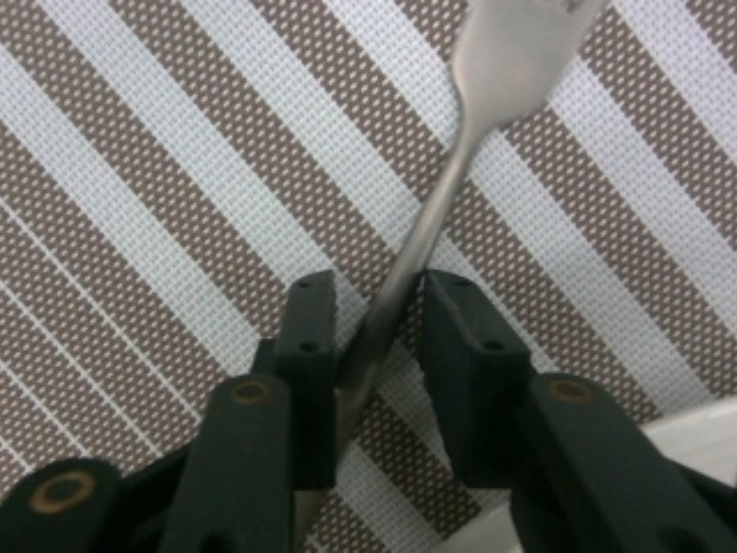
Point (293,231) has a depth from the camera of 12 centimeters.
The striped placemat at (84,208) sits 11 centimeters from the camera.
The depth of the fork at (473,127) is 11 centimeters.
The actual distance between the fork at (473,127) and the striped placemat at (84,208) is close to 9 centimeters.
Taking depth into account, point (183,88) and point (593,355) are 11 centimeters apart.
